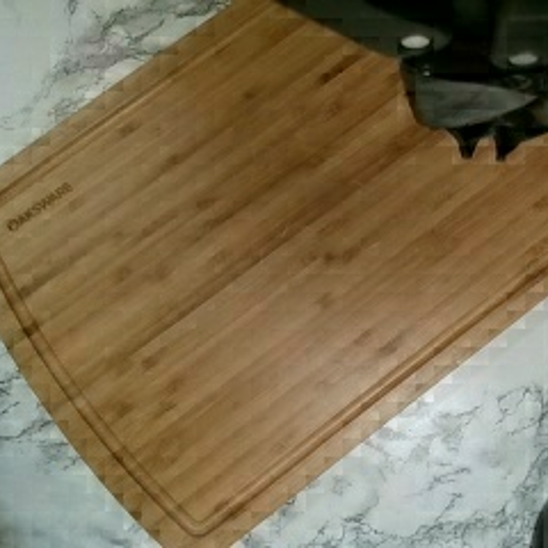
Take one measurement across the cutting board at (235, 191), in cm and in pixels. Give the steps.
Real size ≈ 29.3 cm
Edges: (139, 69), (404, 405)
Apparent size = √((404 - 139)² + (405 - 69)²) = 428 px
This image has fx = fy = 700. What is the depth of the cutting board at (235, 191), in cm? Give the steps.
Depth = focal length · real size / apparent size = 700 · 29.3 / 428 = 47.9 cm
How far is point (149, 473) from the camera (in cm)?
45.9
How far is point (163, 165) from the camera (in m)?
0.48
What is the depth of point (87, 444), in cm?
46.1
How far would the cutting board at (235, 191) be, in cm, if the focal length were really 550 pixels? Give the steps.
Depth = focal length · real size / apparent size = 550 · 29.3 / 428 = 37.7 cm
